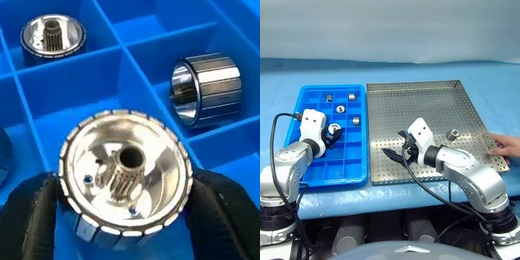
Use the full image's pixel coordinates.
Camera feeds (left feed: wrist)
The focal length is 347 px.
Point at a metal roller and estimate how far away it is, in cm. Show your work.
Location: (125, 172)
Edges: (59, 173), (192, 173)
Size in pixels = 192 - 59 = 133 px
True size ≈ 3.9 cm
Distance = focal length * true size / size in pixels = 347 * 3.9 / 133 = 10.2 cm
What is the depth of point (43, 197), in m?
0.091
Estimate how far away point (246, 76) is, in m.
0.158
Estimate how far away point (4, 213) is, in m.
0.081
